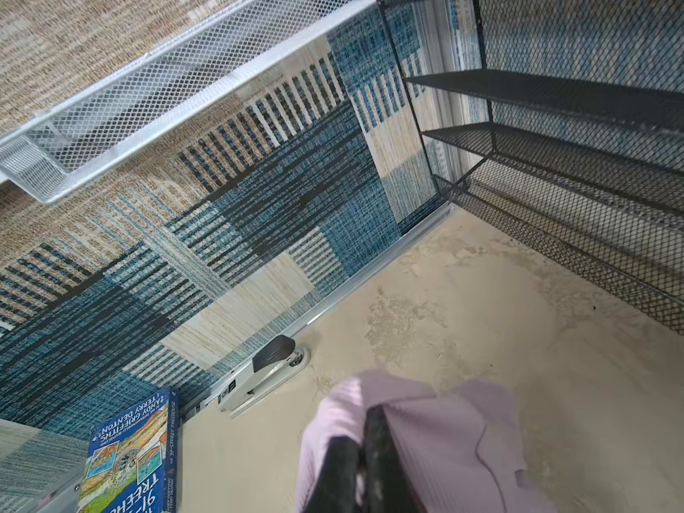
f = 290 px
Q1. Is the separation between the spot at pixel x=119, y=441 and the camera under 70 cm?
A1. Yep.

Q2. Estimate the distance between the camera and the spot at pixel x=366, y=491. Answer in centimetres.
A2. 7.1

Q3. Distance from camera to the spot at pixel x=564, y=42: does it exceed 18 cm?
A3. Yep.

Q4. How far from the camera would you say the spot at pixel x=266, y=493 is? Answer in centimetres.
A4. 37.6

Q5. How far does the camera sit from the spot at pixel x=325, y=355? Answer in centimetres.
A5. 46.2

